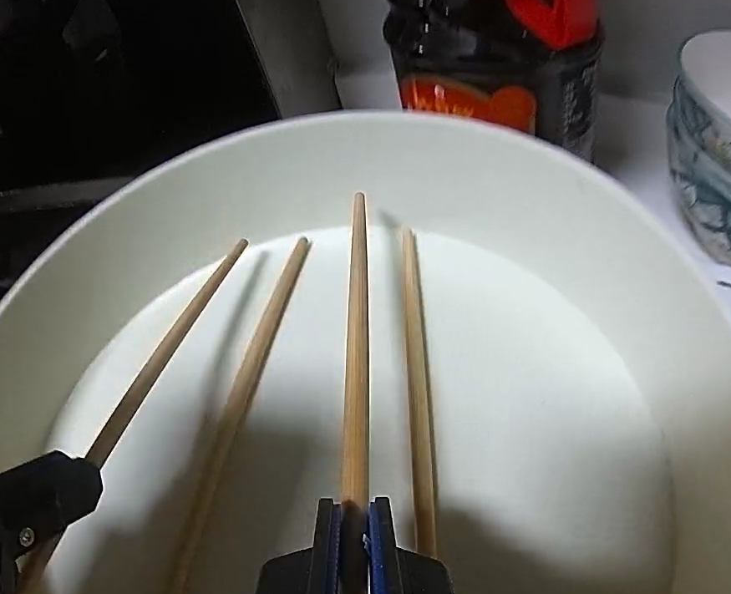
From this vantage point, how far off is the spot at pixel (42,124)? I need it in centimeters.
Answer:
Its depth is about 35.2 cm.
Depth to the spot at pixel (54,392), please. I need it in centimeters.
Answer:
That's 21.0 cm.
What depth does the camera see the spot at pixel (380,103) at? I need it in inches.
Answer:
Estimated at 13.0 in.
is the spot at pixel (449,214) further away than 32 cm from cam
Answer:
no
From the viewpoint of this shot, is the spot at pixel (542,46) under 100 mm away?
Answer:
no
